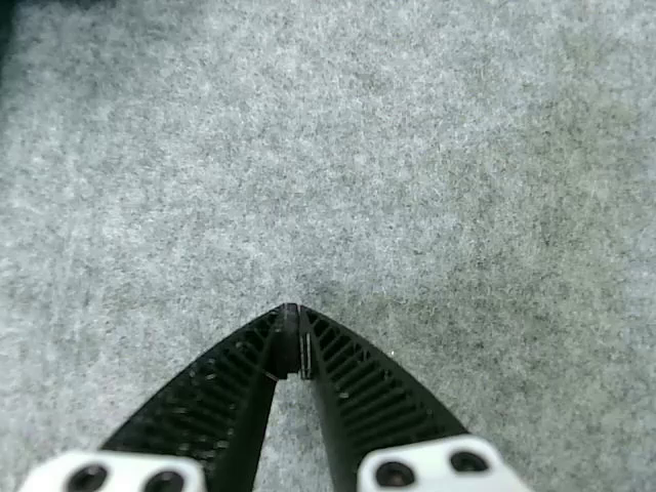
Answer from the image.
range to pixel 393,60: 0.151 metres
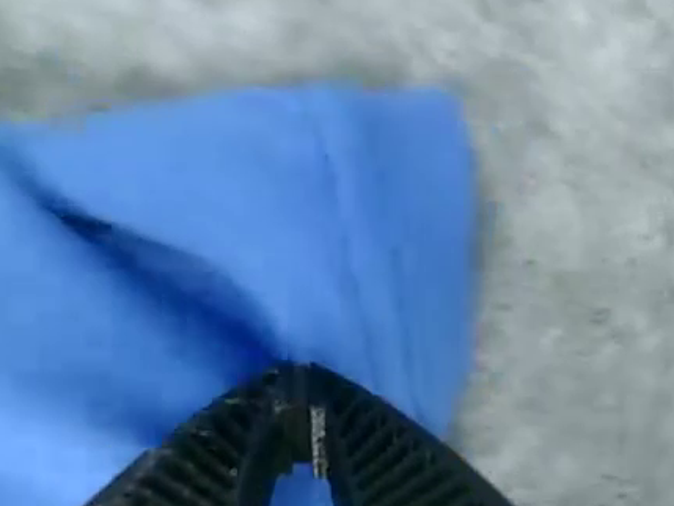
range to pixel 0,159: 0.115 metres
